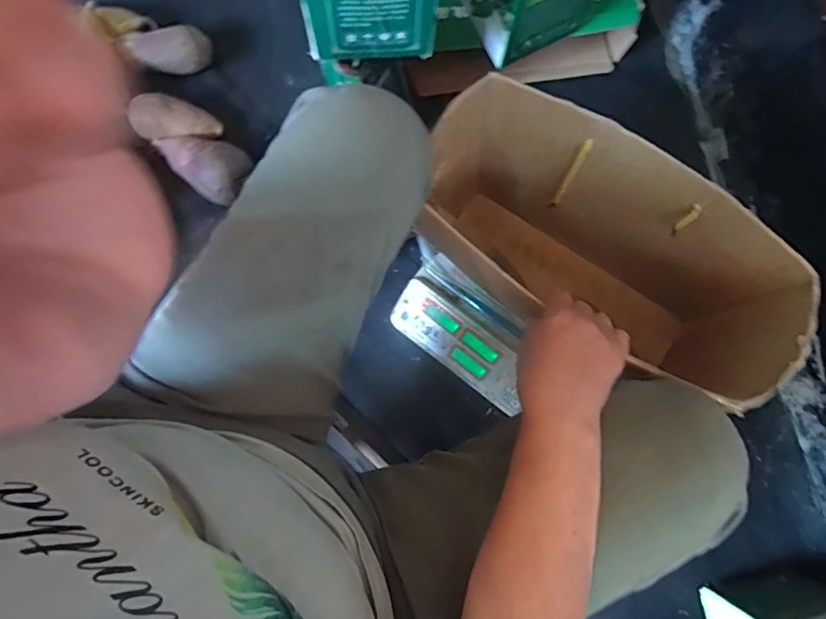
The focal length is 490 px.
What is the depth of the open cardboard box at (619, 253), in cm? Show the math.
Endpoints: (434, 156), (817, 331)
True size ≈ 49.1 cm
Size in the image = √((817 − 434)² + (331 − 156)²) = 421 px
Distance from the camera = focal length × true size ÷ size in the image = 490 × 49.1 ÷ 421 = 57.1 cm
